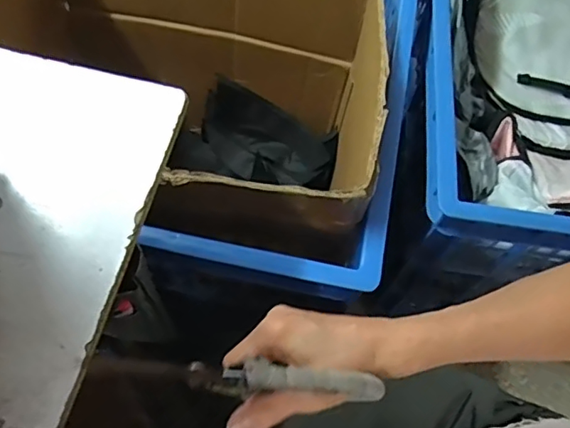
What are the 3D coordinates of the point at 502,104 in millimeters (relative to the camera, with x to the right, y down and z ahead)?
(373, -188, 932)

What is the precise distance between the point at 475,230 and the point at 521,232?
2.04 inches

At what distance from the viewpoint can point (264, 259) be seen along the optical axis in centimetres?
59.7

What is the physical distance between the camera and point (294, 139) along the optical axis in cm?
101.4

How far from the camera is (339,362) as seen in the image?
1.089 ft

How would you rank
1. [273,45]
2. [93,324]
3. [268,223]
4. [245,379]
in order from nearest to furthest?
[245,379] < [93,324] < [268,223] < [273,45]

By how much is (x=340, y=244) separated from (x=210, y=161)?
43.2cm

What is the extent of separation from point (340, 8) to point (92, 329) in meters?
0.610

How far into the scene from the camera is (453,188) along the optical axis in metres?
0.651

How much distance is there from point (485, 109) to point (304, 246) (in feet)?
1.260

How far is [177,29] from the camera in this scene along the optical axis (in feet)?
2.934

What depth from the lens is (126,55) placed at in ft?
3.024

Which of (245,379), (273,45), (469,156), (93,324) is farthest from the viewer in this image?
(273,45)

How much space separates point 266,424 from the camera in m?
0.331

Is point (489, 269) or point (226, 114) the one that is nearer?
point (489, 269)

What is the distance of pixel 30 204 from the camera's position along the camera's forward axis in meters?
0.400

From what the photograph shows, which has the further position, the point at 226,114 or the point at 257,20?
the point at 226,114

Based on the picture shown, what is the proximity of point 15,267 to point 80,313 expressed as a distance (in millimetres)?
58

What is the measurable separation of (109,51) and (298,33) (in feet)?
1.045

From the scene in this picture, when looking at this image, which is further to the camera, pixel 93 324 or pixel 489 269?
pixel 489 269

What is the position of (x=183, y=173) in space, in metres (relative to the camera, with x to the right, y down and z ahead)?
(-0.106, -0.042, 0.568)

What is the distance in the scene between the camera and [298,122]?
3.310 feet

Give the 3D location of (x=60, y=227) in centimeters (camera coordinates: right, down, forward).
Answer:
(-16.1, 1.0, 39.2)
